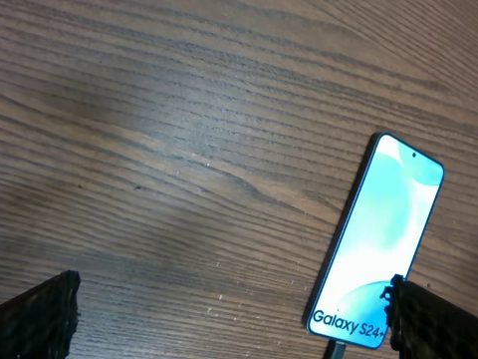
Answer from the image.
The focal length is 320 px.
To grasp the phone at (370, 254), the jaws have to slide right.
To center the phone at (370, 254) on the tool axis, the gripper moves 101 millimeters to the right and 85 millimeters down.
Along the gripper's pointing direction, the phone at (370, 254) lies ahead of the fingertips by 123 millimeters.
